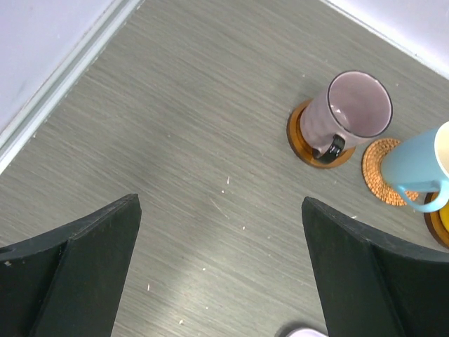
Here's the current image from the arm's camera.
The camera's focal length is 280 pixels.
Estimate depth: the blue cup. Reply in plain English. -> In camera coordinates, the blue cup has a depth of 34.5 cm.
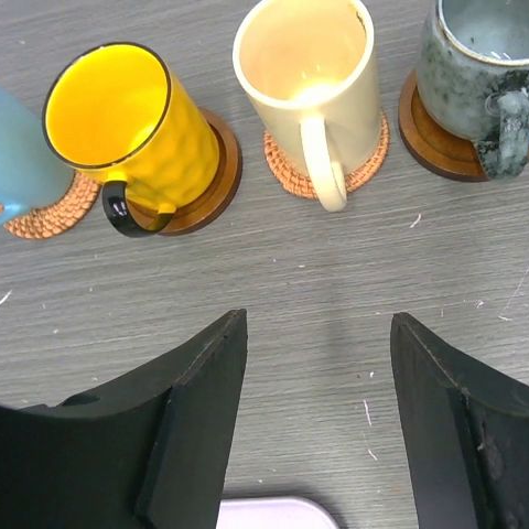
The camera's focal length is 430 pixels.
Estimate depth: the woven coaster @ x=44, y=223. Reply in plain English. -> In camera coordinates, the woven coaster @ x=44, y=223 has a depth of 35.8 cm.
